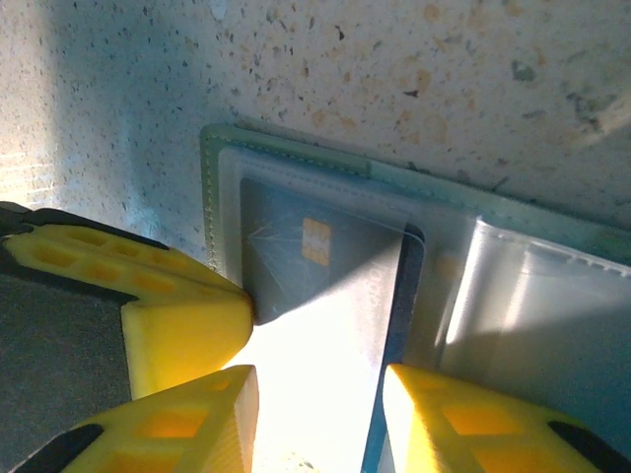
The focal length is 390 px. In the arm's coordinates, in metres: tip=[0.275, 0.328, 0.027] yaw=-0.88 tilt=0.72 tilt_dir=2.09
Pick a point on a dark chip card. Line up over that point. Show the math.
Dark chip card: pixel (307, 266)
Where the gripper would land: (349, 361)
Error right in the picture ≈ -0.013 m
Error up in the picture ≈ 0.024 m
Picture right, in the arm's axes = (cos(yaw), sin(yaw)) = (cos(-0.88), sin(-0.88)) = (0.637, -0.771)
Picture up, in the arm's axes = (-sin(yaw), cos(yaw)) = (0.771, 0.637)
Move = error right × picture right + error up × picture up = -0.013 × (0.637, -0.771) + 0.024 × (0.771, 0.637) = (0.010, 0.025) m
Goal = tip + move = (0.275, 0.328) + (0.010, 0.025) = (0.285, 0.353) m
Distance to move = √(0.010² + 0.025²) = 0.027 m
Lined up before the move (within 0.02 m)? 0.027 ≥ 0.02, so no
